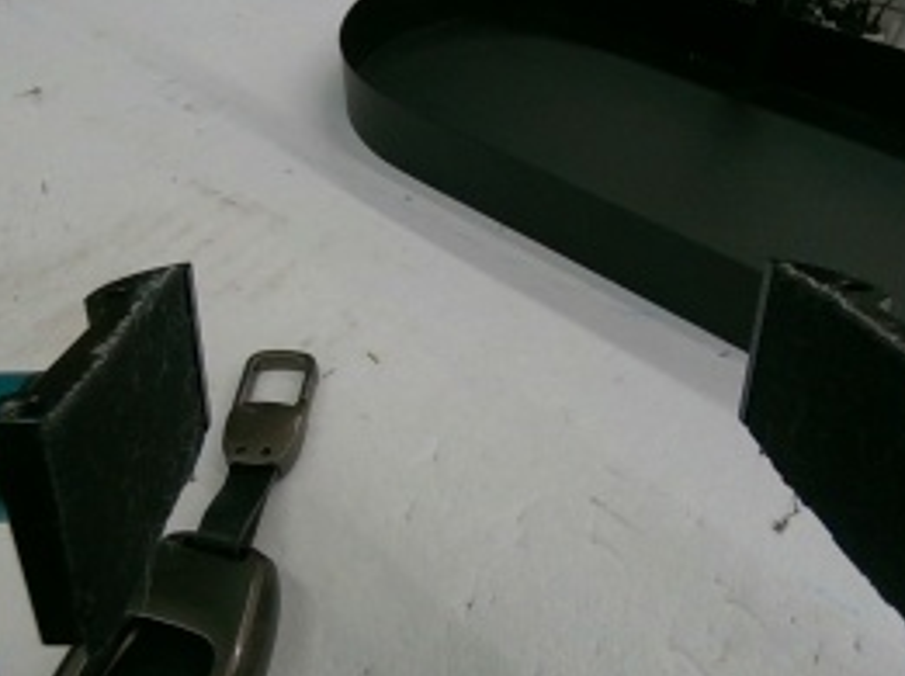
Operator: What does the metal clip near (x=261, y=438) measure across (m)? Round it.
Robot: Somewhere near 0.02 m.
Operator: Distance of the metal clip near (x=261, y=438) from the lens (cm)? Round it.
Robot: That's 20 cm.
